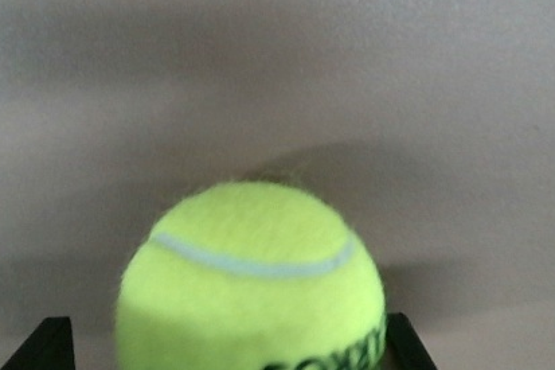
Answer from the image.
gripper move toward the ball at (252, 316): right by 0.8 cm, up by 2.8 cm, back by 5.2 cm
